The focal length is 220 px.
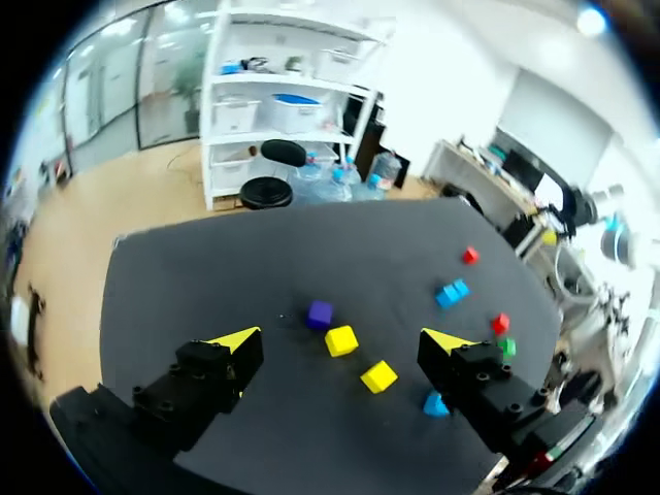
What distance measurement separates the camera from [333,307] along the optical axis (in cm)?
32.4

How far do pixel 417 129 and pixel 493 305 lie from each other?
2331 mm

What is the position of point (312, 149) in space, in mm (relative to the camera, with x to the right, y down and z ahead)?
(-225, -865, 1669)

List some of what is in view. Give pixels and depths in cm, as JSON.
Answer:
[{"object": "purple cube", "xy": [321, 315], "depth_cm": 27.8}]

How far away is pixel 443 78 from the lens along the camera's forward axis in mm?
1619

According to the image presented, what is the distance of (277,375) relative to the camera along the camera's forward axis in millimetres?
232

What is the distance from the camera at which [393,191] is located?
2.22m

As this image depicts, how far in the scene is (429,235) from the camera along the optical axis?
1.762 ft

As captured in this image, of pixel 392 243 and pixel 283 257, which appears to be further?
pixel 392 243

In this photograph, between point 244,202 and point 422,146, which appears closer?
point 244,202

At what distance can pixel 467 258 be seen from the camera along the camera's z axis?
493 mm

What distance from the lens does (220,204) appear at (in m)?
1.45

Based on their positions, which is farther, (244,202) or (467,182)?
(467,182)

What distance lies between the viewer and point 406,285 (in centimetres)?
39.5

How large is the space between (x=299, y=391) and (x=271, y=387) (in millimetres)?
35

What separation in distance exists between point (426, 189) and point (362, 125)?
1478 millimetres

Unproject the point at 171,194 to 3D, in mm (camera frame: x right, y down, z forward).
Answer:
(-1430, -491, 1393)

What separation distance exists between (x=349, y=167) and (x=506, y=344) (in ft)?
4.60
